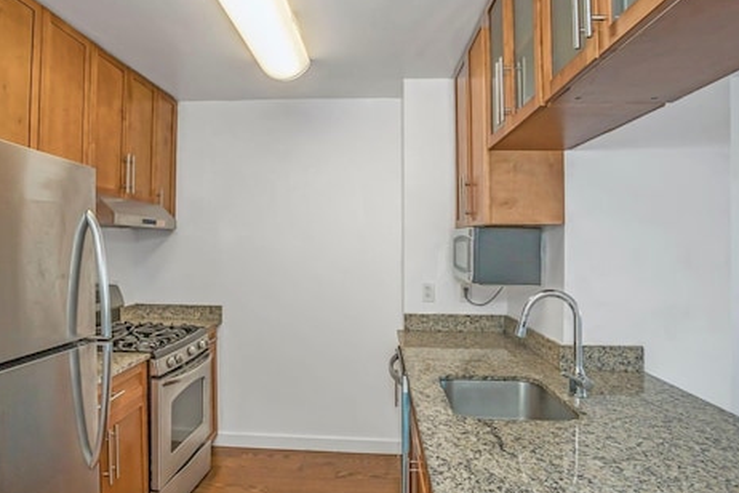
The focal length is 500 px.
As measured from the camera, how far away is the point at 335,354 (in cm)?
332

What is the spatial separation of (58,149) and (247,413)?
206 centimetres

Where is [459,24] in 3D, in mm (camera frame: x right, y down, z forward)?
(388, -976, 2321)

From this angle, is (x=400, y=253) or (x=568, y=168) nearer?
(x=568, y=168)

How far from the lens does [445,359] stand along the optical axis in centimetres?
223

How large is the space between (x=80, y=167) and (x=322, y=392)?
2271 millimetres

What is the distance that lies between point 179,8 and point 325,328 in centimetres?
205

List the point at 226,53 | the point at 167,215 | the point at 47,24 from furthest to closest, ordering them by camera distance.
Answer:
1. the point at 167,215
2. the point at 226,53
3. the point at 47,24

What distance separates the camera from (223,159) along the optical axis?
3.38 metres

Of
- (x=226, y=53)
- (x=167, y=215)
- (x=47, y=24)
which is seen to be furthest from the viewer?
(x=167, y=215)

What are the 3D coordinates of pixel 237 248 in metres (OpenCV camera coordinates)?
(-0.91, 0.02, 3.35)

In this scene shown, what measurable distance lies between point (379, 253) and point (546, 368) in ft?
4.90

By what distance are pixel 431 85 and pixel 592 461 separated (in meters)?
2.40

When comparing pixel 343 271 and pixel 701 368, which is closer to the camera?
pixel 701 368

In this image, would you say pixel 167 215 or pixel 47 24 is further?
pixel 167 215

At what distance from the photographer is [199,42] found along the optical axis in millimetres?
2405

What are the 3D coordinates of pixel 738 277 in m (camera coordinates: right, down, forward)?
(1.42, 0.13, 2.11)

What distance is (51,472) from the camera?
1.31 m

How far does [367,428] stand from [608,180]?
6.96ft

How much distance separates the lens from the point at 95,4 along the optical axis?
6.58ft

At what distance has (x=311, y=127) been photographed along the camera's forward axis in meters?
3.39

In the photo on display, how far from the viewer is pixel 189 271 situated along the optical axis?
11.0 ft

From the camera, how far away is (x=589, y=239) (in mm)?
2088
